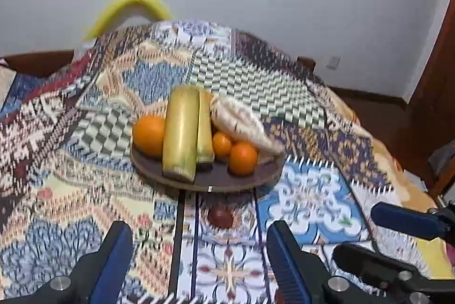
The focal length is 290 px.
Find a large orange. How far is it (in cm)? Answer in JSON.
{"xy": [149, 136], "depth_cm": 33.4}
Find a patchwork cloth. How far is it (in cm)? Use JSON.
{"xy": [58, 189], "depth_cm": 27.8}
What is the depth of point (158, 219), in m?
0.282
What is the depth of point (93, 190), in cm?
29.2
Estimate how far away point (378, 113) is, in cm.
187.3
